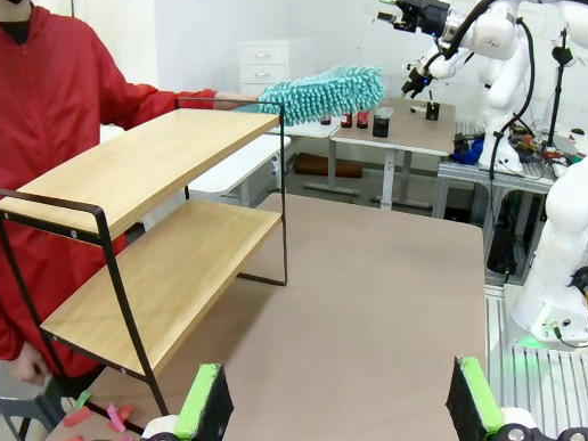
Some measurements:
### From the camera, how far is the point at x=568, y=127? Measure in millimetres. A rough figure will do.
2861 millimeters.

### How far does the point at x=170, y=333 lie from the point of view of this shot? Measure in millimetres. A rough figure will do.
472 millimeters.

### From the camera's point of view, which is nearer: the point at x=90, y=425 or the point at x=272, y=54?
The point at x=90, y=425.

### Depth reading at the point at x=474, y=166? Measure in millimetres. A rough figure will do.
1818 millimeters.

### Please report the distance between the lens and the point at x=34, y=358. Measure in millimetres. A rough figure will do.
631 millimeters.

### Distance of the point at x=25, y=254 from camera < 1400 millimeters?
Yes.

